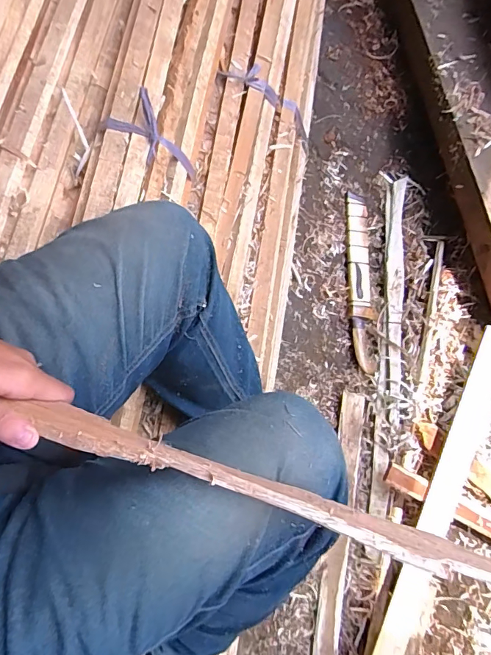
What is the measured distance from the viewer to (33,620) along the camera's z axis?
0.904 feet

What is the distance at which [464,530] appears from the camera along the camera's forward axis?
864 mm

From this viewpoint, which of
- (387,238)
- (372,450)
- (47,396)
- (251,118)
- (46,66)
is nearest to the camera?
(47,396)

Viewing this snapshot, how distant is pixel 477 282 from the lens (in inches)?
41.98

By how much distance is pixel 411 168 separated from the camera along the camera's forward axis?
1207mm

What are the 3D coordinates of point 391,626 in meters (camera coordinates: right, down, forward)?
(0.277, 0.568, 0.792)

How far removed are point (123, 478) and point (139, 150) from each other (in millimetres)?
458

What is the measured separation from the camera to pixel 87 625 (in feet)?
0.907

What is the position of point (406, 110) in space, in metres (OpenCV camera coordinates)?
(0.466, -0.630, 1.208)

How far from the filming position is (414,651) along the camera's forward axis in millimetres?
834

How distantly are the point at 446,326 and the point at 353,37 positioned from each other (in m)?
0.872

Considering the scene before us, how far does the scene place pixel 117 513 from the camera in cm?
30.4

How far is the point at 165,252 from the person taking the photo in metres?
0.428

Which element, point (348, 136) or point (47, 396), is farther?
point (348, 136)

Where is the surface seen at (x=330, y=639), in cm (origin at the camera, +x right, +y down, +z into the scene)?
(17.8, 65.3, 87.1)

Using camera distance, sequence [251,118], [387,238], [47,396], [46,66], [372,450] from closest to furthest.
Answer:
1. [47,396]
2. [46,66]
3. [251,118]
4. [372,450]
5. [387,238]

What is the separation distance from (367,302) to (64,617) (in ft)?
3.023

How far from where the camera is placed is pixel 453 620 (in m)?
0.838

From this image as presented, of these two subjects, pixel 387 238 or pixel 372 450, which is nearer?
pixel 372 450

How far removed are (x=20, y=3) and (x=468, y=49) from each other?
1.029 metres

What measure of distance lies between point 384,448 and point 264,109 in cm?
76.2

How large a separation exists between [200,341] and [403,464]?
67.2 centimetres

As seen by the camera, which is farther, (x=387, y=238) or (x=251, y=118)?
(x=387, y=238)
